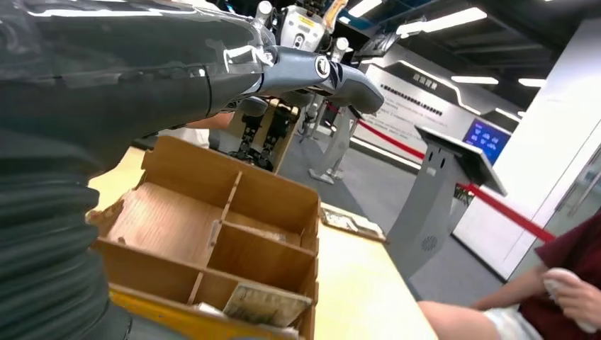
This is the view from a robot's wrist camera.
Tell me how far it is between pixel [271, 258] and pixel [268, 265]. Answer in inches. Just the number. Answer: 0.4
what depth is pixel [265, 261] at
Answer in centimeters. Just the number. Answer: 30.2
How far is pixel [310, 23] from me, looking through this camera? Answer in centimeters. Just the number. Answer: 193.0
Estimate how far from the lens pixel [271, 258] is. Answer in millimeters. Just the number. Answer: 301
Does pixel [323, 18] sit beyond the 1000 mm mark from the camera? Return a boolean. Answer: True
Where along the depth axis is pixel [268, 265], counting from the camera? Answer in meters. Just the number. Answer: 0.304
